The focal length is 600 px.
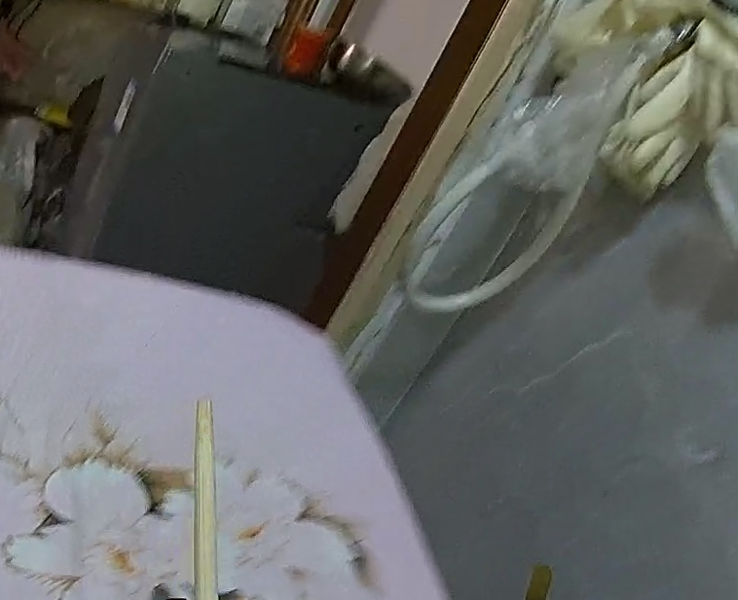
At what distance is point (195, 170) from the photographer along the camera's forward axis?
1.034 meters

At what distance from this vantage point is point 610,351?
659 mm

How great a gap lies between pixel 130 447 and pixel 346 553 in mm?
128

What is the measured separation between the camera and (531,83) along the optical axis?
2.445 ft

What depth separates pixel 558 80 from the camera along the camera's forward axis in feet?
2.286

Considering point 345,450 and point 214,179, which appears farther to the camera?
point 214,179

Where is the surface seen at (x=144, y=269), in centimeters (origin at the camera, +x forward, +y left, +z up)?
(109.0, 41.9, 6.9)

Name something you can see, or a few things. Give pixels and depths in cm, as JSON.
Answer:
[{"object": "pale wooden chopstick", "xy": [207, 525], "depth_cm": 14.0}]

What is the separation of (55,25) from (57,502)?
5.802 feet

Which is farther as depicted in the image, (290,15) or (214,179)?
(290,15)

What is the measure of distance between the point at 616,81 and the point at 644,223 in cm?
16.5

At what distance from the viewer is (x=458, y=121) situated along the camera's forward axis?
0.782m

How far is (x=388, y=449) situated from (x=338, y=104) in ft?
2.059

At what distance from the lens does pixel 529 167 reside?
2.127ft

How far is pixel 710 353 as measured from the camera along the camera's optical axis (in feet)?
1.812

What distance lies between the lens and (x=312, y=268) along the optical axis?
1.241 m

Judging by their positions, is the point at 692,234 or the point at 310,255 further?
the point at 310,255

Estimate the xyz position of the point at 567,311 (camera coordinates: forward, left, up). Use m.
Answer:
(0.730, -0.250, -0.002)
